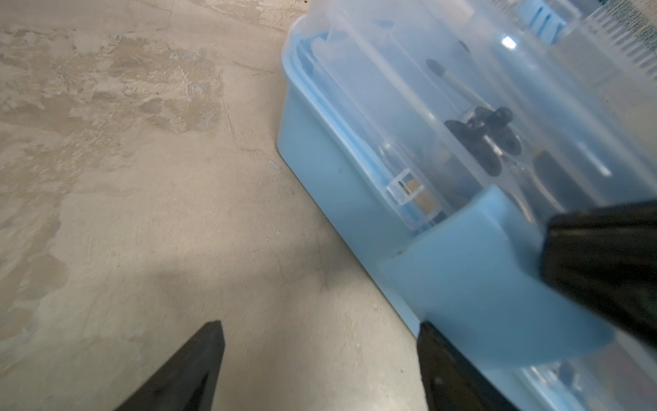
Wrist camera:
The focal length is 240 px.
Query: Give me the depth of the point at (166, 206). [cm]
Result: roughly 14 centimetres
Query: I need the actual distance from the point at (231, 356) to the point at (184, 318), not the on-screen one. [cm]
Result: roughly 3 centimetres
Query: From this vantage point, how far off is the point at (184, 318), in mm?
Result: roughly 122 millimetres
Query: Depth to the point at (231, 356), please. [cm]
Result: roughly 12 centimetres
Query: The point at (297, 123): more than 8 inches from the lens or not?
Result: no
